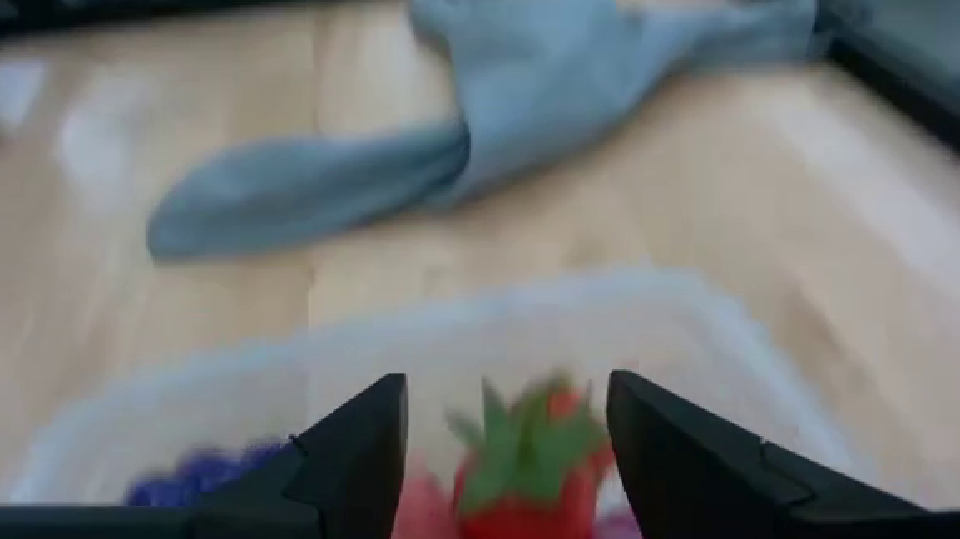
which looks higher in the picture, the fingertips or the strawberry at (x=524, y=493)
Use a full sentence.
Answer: The fingertips are higher in the picture.
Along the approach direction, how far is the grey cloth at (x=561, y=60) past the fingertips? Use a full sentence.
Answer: The approach-axis offset between the TCP and the grey cloth is 179 millimeters.
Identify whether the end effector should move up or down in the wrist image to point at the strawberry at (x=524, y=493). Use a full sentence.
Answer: To be aimed dead at the strawberry at (x=524, y=493), I should move in my camera view down.
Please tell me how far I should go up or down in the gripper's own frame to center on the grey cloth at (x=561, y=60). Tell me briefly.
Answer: It's 74 millimeters up.
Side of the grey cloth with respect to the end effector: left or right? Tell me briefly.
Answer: The grey cloth is positioned to the gripper's right.
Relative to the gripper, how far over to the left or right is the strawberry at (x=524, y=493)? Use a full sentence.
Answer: In the left-right direction, the strawberry at (x=524, y=493) is displaced from the claw by 4 millimeters right.
